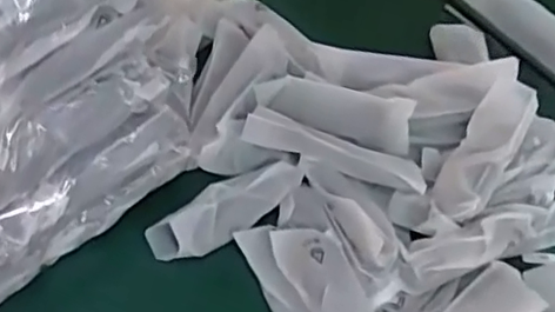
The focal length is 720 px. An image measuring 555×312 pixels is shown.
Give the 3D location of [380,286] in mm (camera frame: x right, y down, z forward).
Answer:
(81, 104, 569)

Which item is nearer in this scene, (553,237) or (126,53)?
(126,53)

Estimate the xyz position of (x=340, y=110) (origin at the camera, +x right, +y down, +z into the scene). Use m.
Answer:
(0.053, -0.039, 0.627)

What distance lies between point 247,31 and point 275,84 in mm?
71

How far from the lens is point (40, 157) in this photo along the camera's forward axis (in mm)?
464

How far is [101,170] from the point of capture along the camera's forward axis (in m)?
0.522

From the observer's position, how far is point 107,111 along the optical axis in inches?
19.22

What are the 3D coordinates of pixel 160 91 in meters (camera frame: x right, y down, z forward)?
(-0.084, -0.046, 0.513)

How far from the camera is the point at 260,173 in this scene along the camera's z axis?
608mm

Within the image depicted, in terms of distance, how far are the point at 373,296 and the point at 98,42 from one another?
286mm

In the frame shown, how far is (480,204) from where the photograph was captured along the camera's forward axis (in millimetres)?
580

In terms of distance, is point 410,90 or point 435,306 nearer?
point 435,306

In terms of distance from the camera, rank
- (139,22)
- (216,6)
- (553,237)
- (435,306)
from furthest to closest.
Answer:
(216,6)
(553,237)
(435,306)
(139,22)

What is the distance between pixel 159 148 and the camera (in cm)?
55.4

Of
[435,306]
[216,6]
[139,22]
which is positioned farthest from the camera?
[216,6]

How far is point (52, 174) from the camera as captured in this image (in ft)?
1.599

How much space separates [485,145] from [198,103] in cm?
25.1

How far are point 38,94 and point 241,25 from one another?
29.8 centimetres

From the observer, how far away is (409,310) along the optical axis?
0.566m

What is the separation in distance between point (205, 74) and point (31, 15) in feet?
0.977

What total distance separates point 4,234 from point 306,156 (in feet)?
0.851

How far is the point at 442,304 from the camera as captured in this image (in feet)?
1.868

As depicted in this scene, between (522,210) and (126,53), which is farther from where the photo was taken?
(522,210)
